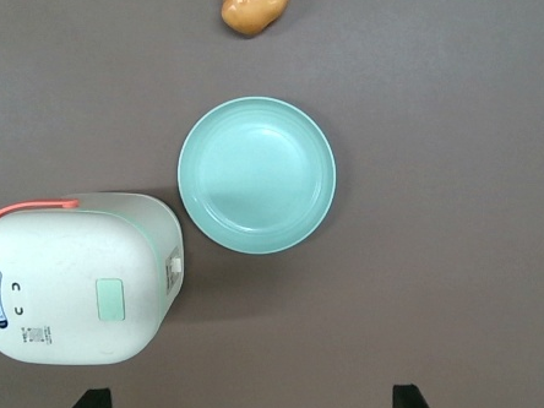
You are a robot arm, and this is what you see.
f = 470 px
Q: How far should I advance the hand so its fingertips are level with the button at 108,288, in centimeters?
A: 30.4 cm
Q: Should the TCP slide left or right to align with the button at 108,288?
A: left
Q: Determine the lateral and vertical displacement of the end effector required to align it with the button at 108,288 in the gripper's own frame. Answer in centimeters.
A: left by 16.8 cm and down by 5.5 cm
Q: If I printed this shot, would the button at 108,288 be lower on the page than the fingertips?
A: no
